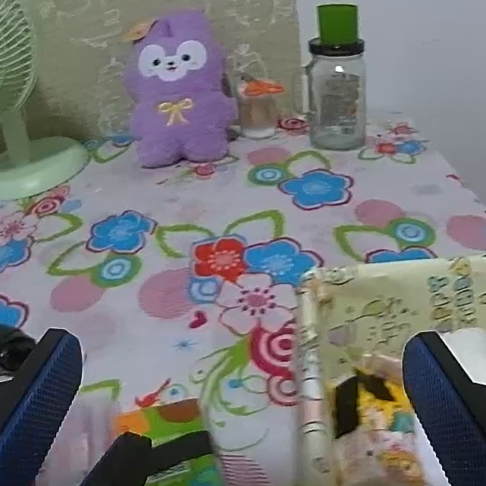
- The purple plush toy is the target. Which way does the yellow patterned box at pixel (352, 309) have to move in the image to reach it, right or left?
- left
- Where is the yellow patterned box at pixel (352, 309) vertically in the frame compared to the purple plush toy, up or down?
- down
- In terms of width, is the purple plush toy larger than 16 centimeters? Yes or no?
- no
- How does the yellow patterned box at pixel (352, 309) compare with the purple plush toy in distance from the camera? Answer closer or farther.
- closer
